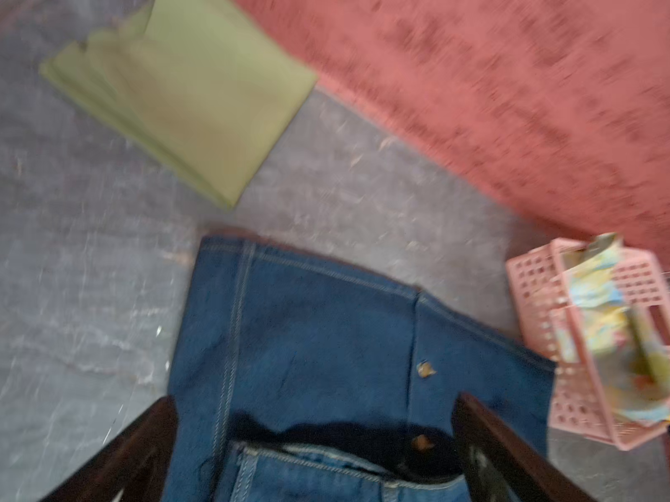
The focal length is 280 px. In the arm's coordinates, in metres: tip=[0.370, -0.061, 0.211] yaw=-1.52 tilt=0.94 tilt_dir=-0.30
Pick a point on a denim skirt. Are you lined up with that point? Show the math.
Denim skirt: pixel (324, 361)
Where the gripper would land if lowered vertically: (224, 386)
Offset right in the picture ≈ 0.099 m
Offset up in the picture ≈ 0.021 m
Picture right, in the arm's axes = (cos(yaw), sin(yaw)) = (cos(-1.52), sin(-1.52)) = (0.051, -0.999)
Picture up, in the arm's axes = (-sin(yaw), cos(yaw)) = (0.999, 0.051)
Move = offset right × picture right + offset up × picture up = 0.099 × (0.051, -0.999) + 0.021 × (0.999, 0.051) = (0.026, -0.098) m
Target = tip + move = (0.370, -0.061) + (0.026, -0.098) = (0.396, -0.159) m
Length of the move = √(0.026² + (-0.098)²) = 0.101 m
Lined up (within 0.02 m)? 0.101 ≥ 0.02, so no
